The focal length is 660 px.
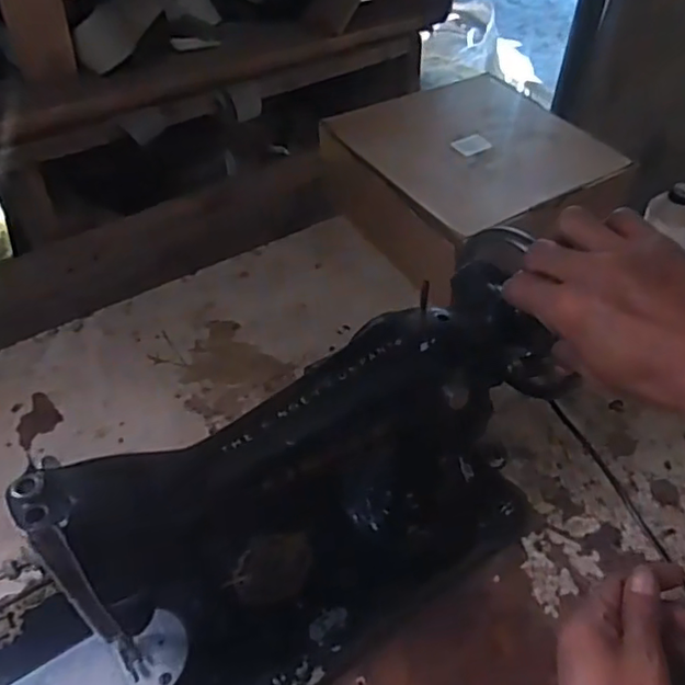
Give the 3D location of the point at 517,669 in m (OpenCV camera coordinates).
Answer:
(0.124, 0.224, 0.441)

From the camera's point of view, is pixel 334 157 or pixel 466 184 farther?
pixel 334 157

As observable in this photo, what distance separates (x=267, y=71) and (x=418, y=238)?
0.278 m

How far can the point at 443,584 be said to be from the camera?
0.486 m

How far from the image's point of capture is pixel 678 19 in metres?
0.747

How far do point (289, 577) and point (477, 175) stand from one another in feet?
1.391

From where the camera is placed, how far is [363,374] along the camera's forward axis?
0.396m

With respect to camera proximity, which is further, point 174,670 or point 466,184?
point 466,184

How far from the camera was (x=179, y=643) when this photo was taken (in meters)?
0.474

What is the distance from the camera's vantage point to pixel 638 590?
1.290ft

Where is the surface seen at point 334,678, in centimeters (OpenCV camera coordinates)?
(0.0, 22.6, 45.2)

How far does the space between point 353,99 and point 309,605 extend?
675 millimetres

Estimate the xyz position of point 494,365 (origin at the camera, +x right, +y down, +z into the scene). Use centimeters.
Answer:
(10.7, 1.5, 43.5)

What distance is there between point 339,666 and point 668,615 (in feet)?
0.726

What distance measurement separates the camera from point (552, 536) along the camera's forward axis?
0.504m

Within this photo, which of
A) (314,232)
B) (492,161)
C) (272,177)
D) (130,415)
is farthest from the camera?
(272,177)

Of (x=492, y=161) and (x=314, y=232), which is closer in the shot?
(x=492, y=161)

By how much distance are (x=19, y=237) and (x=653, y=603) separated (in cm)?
78.2

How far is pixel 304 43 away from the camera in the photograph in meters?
0.787

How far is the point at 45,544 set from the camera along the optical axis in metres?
0.336

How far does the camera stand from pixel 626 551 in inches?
19.37

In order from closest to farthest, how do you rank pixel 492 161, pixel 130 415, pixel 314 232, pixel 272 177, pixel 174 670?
1. pixel 174 670
2. pixel 130 415
3. pixel 492 161
4. pixel 314 232
5. pixel 272 177

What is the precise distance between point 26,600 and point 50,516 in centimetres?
21.2
